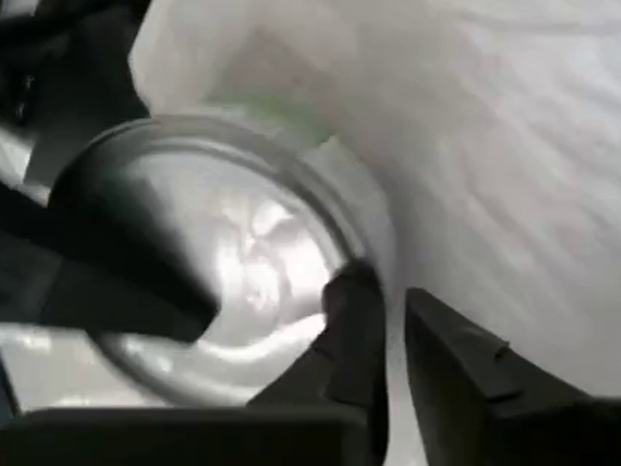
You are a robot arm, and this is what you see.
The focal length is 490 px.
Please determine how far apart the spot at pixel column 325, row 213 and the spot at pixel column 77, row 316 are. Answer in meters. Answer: 0.061
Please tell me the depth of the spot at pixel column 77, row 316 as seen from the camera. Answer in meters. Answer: 0.113
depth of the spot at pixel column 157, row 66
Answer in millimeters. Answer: 227
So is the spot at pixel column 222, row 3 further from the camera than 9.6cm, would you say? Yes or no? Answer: yes
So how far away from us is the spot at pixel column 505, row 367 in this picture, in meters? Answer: 0.066
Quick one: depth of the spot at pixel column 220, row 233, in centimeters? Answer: 11.8
